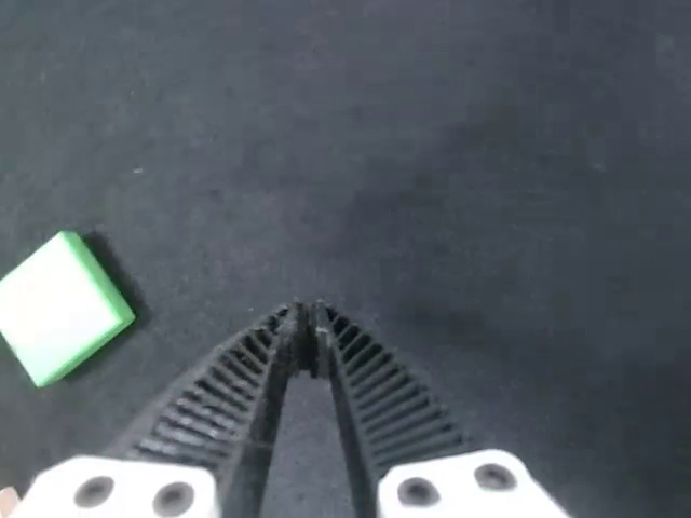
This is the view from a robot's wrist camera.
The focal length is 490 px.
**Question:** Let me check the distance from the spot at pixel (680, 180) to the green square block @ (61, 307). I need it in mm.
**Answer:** The direct distance between the spot at pixel (680, 180) and the green square block @ (61, 307) works out to 186 mm.

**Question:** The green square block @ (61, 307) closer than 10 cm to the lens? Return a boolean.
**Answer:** false

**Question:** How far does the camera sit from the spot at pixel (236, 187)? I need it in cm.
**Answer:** The estimated depth of the spot at pixel (236, 187) from the camera is 15.6 cm.

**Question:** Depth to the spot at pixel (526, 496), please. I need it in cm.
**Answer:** The estimated depth of the spot at pixel (526, 496) from the camera is 7.2 cm.

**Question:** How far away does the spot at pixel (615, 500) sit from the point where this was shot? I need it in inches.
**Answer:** Looking through the camera, the spot at pixel (615, 500) is about 5.4 in away.

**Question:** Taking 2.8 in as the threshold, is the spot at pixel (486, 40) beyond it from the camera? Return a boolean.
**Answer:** true

